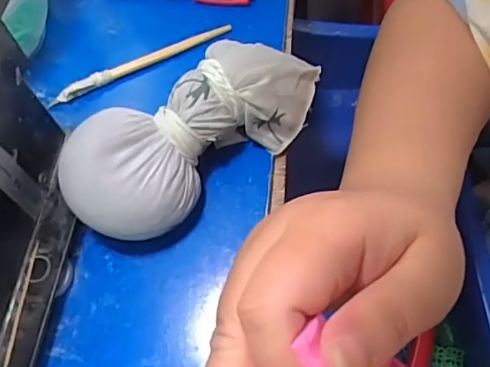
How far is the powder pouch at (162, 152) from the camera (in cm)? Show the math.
Opposite edges: (74, 215), (298, 58)
Physical size parallel to the image plane ≈ 14.2 cm
Apparent size = sqrt((298 - 74)^2 + (215 - 58)^2) = 274 px
Focal length ≈ 530 px
Depth = focal length * physical size / apparent size = 530 * 14.2 / 274 = 27.5 cm
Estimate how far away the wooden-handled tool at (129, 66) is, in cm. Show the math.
Opposite edges: (51, 100), (230, 24)
Physical size parallel to the image plane ≈ 11.9 cm
Apparent size = sqrt((230 - 51)^2 + (100 - 24)^2) = 194 px
Depth = focal length * physical size / apparent size = 530 * 11.9 / 194 = 32.5 cm
